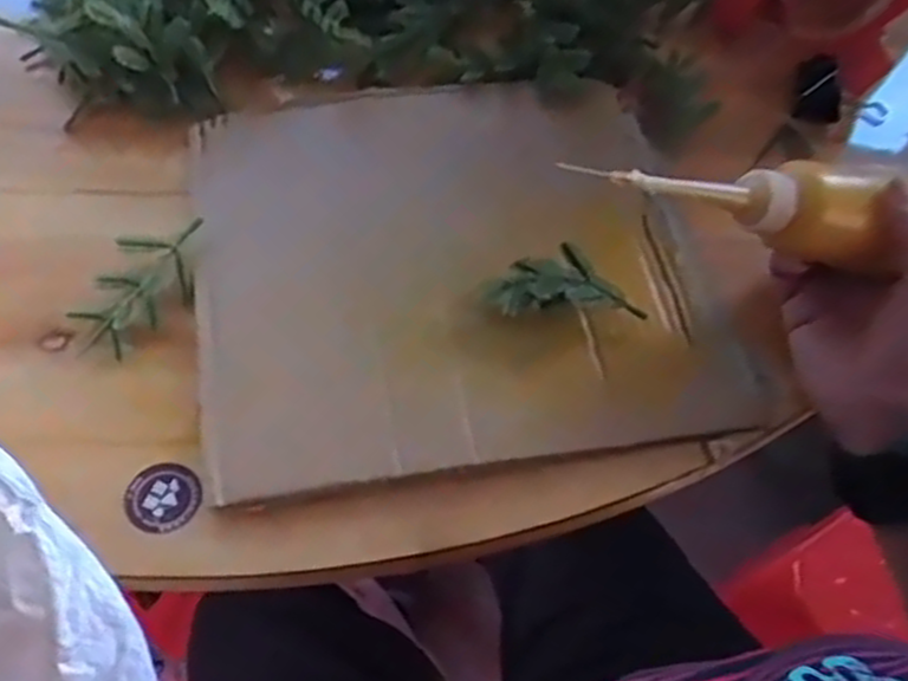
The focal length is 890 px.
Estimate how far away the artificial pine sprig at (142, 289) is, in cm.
46.7
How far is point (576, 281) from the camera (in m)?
0.454
